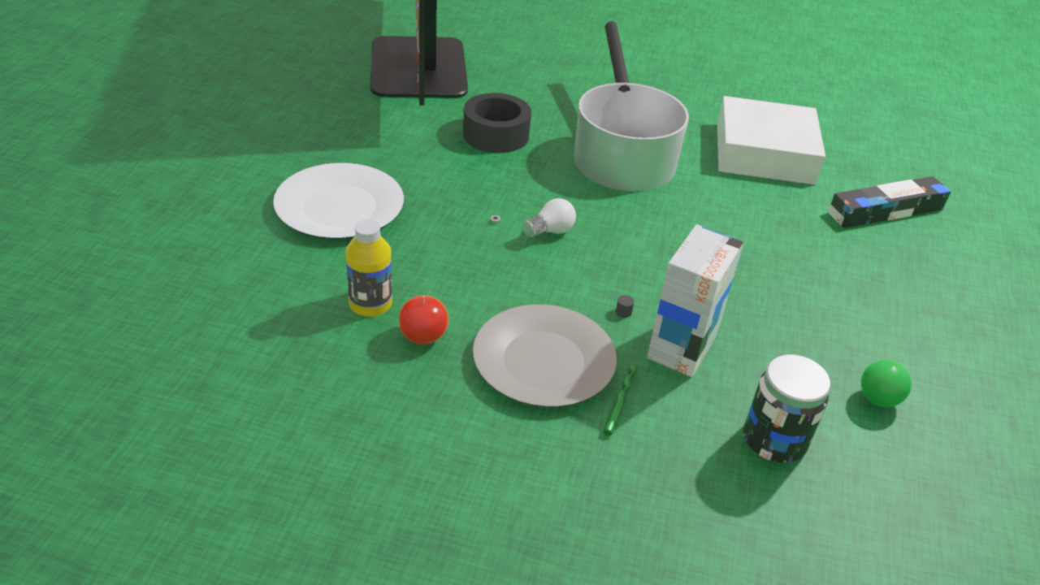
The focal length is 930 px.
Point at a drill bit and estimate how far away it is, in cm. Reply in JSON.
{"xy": [619, 403], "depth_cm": 108.4}
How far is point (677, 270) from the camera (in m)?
1.060
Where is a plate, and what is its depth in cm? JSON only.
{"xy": [337, 199], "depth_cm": 136.1}
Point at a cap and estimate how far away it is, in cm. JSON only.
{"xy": [625, 305], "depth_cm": 120.2}
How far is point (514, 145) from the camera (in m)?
1.495
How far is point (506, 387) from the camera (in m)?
1.088
